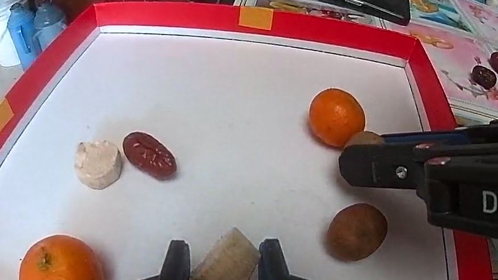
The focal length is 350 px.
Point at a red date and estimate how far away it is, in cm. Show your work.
Position in the image: (143, 152)
Opposite edges: (140, 169), (159, 141)
Size in the image = sqrt((159 - 140)**2 + (169 - 141)**2) = 34 px
Physical size ~ 1.6 cm
Depth = focal length * physical size / size in the image = 350 * 1.6 / 34 = 16.5 cm
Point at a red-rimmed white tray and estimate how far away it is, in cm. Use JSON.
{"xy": [222, 83], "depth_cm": 22.2}
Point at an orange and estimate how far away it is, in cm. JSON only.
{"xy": [62, 275], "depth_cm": 11.2}
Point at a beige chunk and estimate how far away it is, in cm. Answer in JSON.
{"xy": [226, 270], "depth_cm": 11.0}
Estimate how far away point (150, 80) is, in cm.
22.4
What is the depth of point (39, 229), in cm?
15.3
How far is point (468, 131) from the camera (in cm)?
13.1
